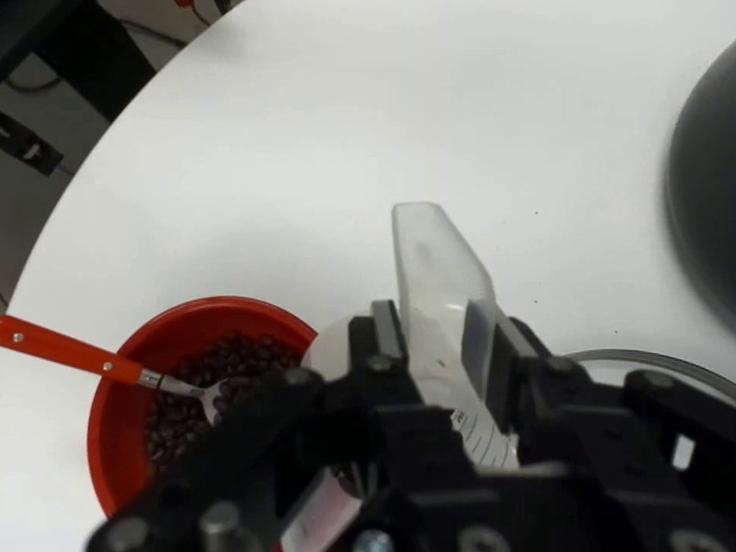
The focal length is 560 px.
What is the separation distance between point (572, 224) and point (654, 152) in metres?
0.08

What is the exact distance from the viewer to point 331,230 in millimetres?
404

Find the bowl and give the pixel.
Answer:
(108,452)

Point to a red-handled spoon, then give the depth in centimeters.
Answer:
(59, 358), 30.3 centimeters

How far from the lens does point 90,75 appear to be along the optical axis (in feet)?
1.76

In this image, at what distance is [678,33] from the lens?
423 mm

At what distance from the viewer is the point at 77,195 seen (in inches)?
16.22

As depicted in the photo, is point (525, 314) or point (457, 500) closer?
point (457, 500)

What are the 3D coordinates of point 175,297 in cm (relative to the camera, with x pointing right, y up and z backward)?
(-14.0, -1.5, -39.9)

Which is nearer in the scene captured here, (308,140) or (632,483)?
(632,483)

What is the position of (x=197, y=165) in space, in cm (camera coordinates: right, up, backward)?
(-12.8, 8.3, -41.4)

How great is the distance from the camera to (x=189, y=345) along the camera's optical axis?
0.35 meters

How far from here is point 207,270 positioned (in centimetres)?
40.2

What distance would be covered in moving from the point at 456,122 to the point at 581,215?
0.11m

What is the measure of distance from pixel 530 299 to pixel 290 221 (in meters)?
0.18

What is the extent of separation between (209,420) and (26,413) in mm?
149

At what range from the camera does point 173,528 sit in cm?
7.9

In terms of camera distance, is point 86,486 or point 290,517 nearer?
point 290,517

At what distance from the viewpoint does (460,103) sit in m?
0.42
